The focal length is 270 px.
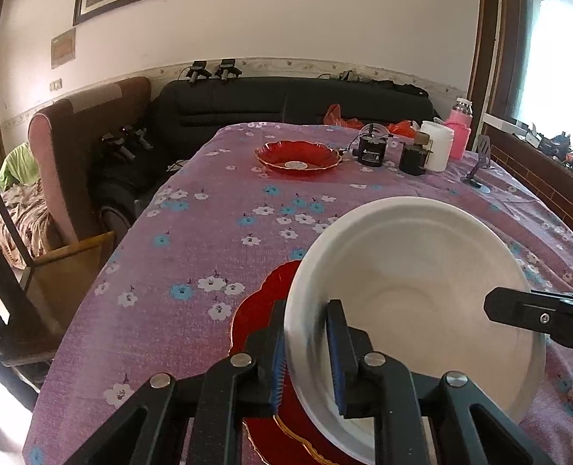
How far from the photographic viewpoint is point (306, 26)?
1357 mm

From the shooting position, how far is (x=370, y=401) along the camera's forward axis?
0.061 m

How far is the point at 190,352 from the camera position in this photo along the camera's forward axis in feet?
0.615

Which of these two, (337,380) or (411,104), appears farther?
(411,104)

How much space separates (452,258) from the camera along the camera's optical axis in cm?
13.4

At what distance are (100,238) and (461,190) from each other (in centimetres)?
101.3

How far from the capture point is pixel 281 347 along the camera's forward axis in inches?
3.45

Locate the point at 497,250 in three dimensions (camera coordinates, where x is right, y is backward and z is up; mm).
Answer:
(119, -117, -9)

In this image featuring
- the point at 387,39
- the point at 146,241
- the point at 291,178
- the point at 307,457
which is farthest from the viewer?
the point at 387,39

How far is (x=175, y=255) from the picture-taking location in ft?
0.910

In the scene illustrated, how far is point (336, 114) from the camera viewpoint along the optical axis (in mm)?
1237

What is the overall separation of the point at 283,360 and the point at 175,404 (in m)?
0.040

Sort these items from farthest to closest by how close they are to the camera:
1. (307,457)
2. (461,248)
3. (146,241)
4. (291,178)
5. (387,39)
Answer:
(387,39) → (291,178) → (146,241) → (461,248) → (307,457)

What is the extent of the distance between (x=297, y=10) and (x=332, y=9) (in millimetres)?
227

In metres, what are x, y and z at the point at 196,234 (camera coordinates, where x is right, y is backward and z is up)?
(-0.110, -0.312, -0.002)

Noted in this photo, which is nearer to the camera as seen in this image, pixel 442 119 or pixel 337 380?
pixel 337 380

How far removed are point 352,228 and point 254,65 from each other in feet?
5.867

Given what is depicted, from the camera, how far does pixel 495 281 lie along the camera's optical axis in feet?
0.385

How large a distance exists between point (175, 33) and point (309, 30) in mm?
900

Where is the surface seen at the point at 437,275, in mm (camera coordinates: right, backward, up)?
(89, -139, -26)

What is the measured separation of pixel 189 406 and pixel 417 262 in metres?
0.134

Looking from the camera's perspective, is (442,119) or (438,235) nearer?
(438,235)

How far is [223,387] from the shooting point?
0.063 metres
